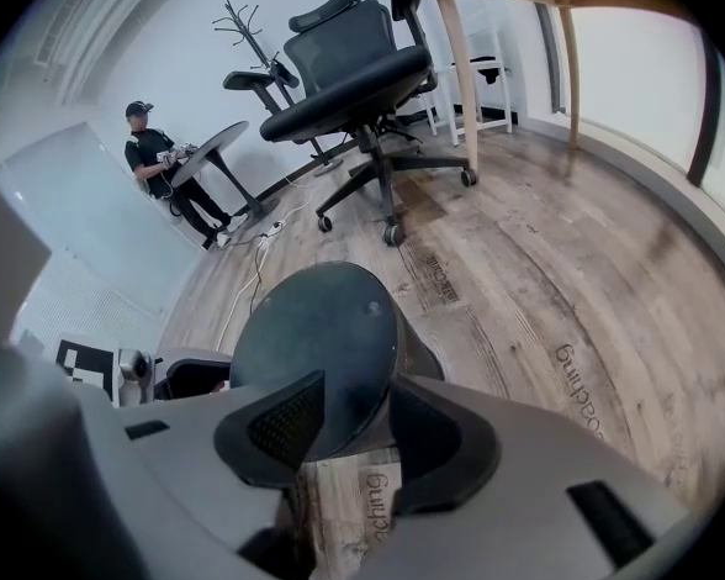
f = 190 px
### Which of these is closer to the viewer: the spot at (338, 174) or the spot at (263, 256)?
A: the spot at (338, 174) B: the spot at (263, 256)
B

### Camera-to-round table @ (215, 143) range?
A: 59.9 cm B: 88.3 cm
B

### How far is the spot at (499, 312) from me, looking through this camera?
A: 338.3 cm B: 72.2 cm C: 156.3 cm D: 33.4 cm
D

